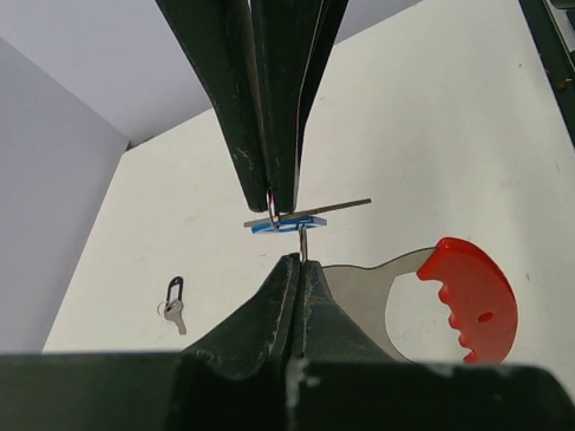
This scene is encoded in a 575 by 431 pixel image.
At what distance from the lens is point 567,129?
1.228ft

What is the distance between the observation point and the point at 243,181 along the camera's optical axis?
136 millimetres

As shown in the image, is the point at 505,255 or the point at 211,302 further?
the point at 211,302

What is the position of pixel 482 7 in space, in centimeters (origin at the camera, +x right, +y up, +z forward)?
(22.4, 23.9, 51.7)

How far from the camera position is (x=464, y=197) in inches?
15.54

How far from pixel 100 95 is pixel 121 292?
0.402 meters

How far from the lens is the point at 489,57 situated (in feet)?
1.535

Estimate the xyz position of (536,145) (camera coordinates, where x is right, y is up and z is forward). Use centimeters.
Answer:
(21.2, 5.9, 38.1)

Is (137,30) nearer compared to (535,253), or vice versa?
(535,253)

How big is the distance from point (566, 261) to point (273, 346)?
310 mm

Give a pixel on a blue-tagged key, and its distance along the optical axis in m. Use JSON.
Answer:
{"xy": [283, 224], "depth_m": 0.147}

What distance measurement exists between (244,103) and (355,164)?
1.279ft

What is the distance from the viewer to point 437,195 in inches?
16.28

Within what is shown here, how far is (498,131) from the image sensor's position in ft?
1.350

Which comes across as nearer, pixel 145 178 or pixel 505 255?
pixel 505 255

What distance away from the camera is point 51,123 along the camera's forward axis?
80.2 centimetres

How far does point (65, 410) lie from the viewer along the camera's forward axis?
32 millimetres

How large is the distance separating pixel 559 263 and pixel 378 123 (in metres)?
0.255
